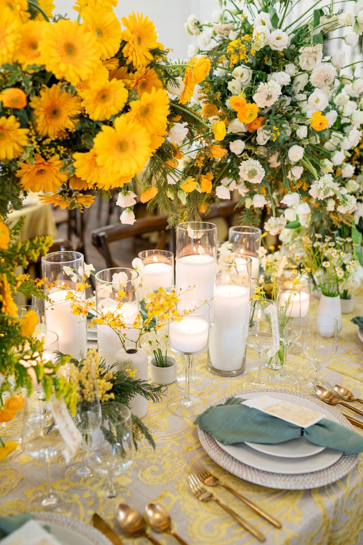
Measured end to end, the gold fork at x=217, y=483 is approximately 0.21 metres.
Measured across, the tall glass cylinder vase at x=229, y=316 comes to 0.08 metres.
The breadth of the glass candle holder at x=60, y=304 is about 0.09 metres.
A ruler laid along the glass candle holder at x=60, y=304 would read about 0.24 metres.
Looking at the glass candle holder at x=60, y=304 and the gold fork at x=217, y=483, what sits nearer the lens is the gold fork.
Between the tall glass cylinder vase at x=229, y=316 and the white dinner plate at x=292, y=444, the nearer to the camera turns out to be the white dinner plate.
